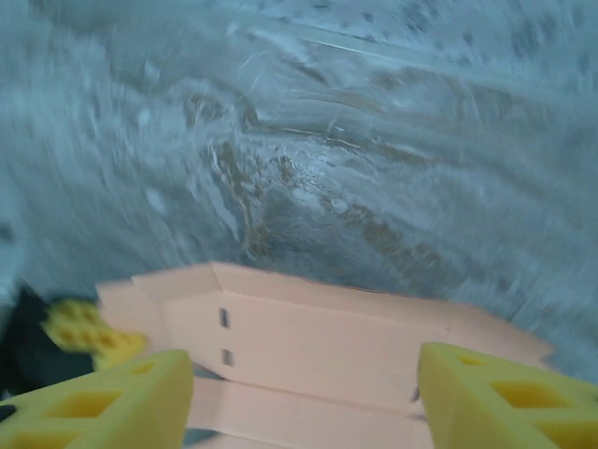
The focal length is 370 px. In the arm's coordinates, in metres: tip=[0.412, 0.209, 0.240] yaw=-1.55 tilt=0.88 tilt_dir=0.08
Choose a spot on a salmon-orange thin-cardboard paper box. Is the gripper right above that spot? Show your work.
Salmon-orange thin-cardboard paper box: pixel (316, 359)
Spot straight below the gripper: (323, 382)
Gap right in the image ~ -0.005 m
Gap up in the image ~ 0.016 m
Image right, in the arm's axes = (cos(yaw), sin(yaw)) = (cos(-1.55), sin(-1.55)) = (0.021, -1.000)
Image up, in the arm's axes = (-sin(yaw), cos(yaw)) = (1.000, 0.021)
Move = gap right * image right + gap up * image up = -0.005 * (0.021, -1.000) + 0.016 * (1.000, 0.021) = (0.016, 0.005) m
Target = tip + move = (0.412, 0.209) + (0.016, 0.005) = (0.428, 0.214) m
Length of the move = sqrt(0.016**2 + 0.005**2) = 0.017 m
Lined up (within 0.02 m)? 0.017 < 0.02, so yes
